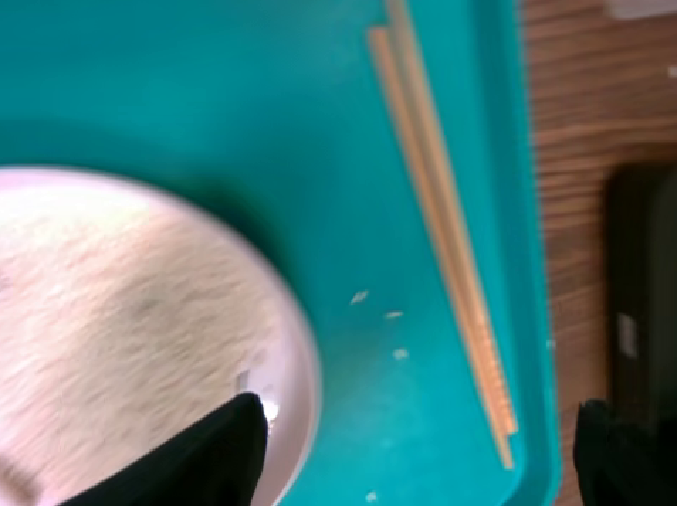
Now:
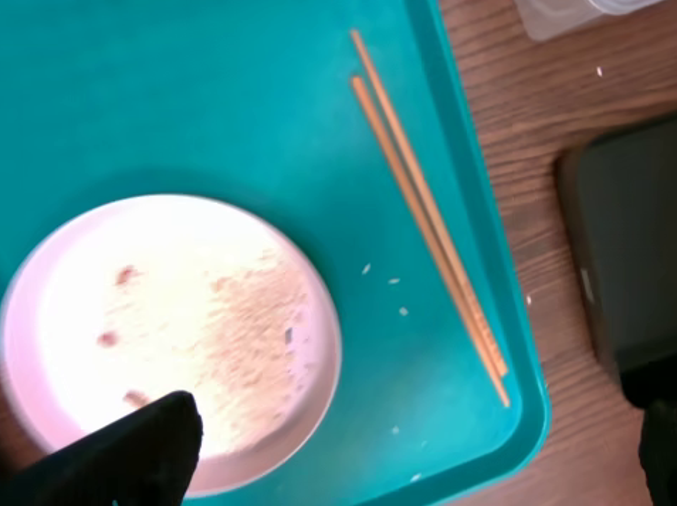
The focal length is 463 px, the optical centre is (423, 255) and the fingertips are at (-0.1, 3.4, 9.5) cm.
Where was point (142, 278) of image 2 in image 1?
[15, 292]
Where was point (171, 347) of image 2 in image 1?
[59, 396]
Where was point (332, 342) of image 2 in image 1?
[307, 391]
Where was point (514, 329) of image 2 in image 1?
[533, 382]
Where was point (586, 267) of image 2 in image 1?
[634, 313]
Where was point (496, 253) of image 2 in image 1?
[527, 289]
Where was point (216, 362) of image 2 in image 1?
[131, 417]
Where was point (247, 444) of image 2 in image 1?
out of view
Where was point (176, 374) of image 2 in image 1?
[66, 432]
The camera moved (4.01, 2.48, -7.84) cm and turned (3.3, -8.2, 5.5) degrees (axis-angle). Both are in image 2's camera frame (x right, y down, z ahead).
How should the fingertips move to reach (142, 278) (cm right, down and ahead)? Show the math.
In image 1: (15, 292)
Lens distortion: small
Corrected for the turn = (15, 292) rotated by (-3.3, 8.2, -5.5) degrees = (123, 346)
Parallax in y = 346 − 278 = 68 px
Pixels from centre = 346 − 255 = 91 px
Depth = (focal length × move down − pixels from centre × move ahead) / parallax = (463 × 2.48 − 91 × (-7.84)) / 68 = (1148.24 − (-713.44)) / 68 = 1861.68 / 68 = 27.4 cm
Right of the camera ≈ -16.8 cm
Down from the camera ≈ 1.4 cm
Offset = (right, down, depth) − fingertips = (-16.8, 1.4, 27.4) − (-0.1, 3.4, 9.5) = (-16.7, -2.0, 17.9) cm
Between the fingers? no
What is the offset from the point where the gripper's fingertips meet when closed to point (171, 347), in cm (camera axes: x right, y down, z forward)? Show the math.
In image 1: (59, 396)
Lens distortion: small
Corrected for the turn = (59, 396) rotated by (-3.3, 8.2, -5.5) degrees = (165, 440)
Parallax in y = 440 − 347 = 93 px
Pixels from centre = 440 − 255 = 185 px
Depth = (focal length × move down − pixels from centre × move ahead) / parallax = (463 × 2.48 − 185 × (-7.84)) / 93 = (1148.24 − (-1450.4)) / 93 = 2598.64 / 93 = 27.9 cm
Right of the camera ≈ -15.3 cm
Down from the camera ≈ 5.7 cm
Offset = (right, down, depth) − fingertips = (-15.3, 5.7, 27.9) − (-0.1, 3.4, 9.5) = (-15.2, 2.3, 18.4) cm
Between the fingers? no
